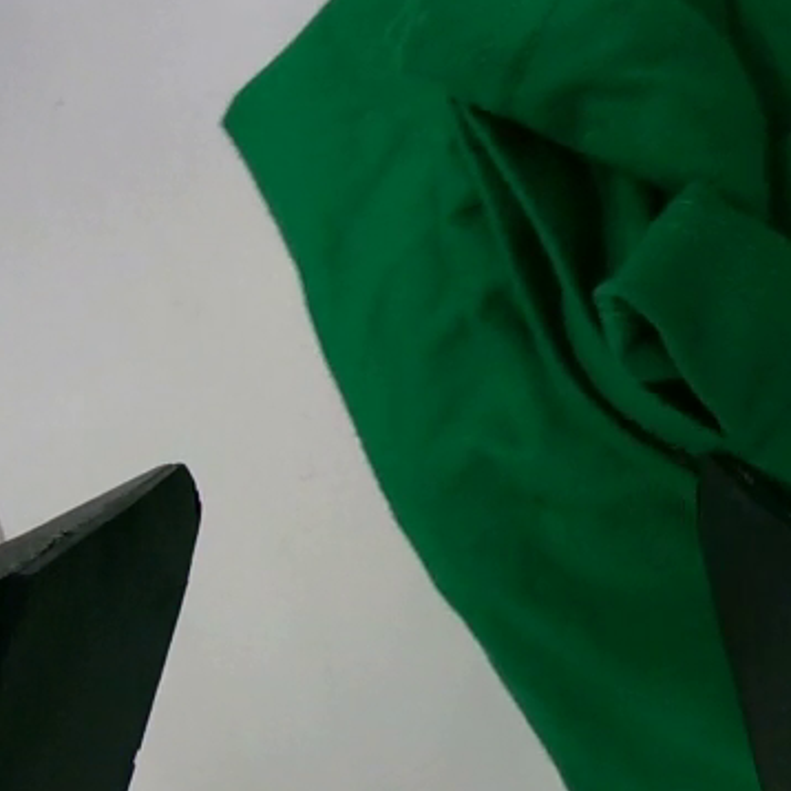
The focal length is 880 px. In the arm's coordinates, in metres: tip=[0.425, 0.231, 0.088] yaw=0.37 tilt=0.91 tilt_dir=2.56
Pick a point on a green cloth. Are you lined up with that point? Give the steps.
Green cloth: pixel (754, 142)
Where the gripper would land if it went straight down: (541, 440)
Error right in the picture ≈ 0.040 m
Error up in the picture ≈ 0.055 m
Picture right, in the arm's axes = (cos(yaw), sin(yaw)) = (cos(0.37), sin(0.37)) = (0.932, 0.362)
Picture up, in the arm's axes = (-sin(yaw), cos(yaw)) = (-0.362, 0.932)
Move = error right * picture right + error up * picture up = 0.040 * (0.932, 0.362) + 0.055 * (-0.362, 0.932) = (0.017, 0.066) m
Goal = tip + move = (0.425, 0.231) + (0.017, 0.066) = (0.442, 0.297) m
Distance to move = sqrt(0.017^2 + 0.066^2) = 0.068 m
Lined up (within 0.02 m)? 0.068 >= 0.02, so no
